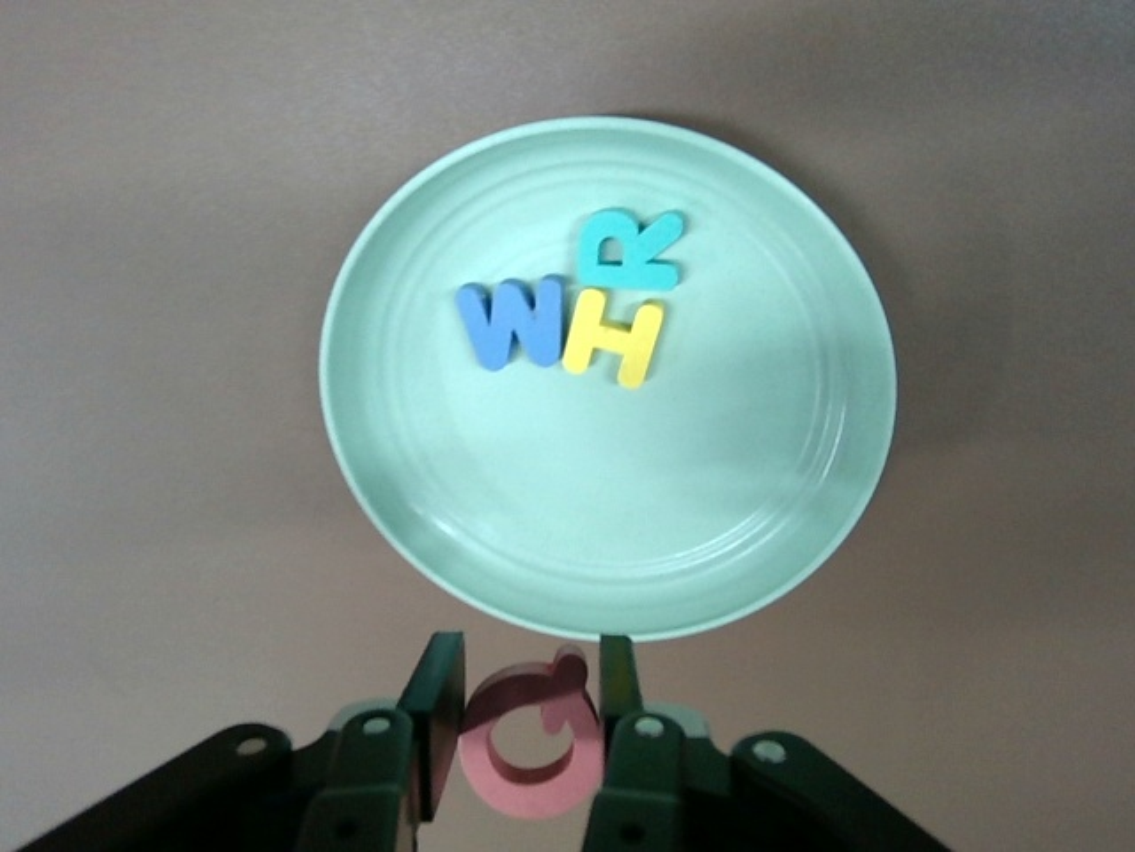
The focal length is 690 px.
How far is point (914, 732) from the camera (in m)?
0.32
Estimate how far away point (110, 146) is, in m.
0.25
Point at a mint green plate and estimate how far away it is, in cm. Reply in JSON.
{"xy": [586, 506], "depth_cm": 28.5}
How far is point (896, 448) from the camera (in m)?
0.26
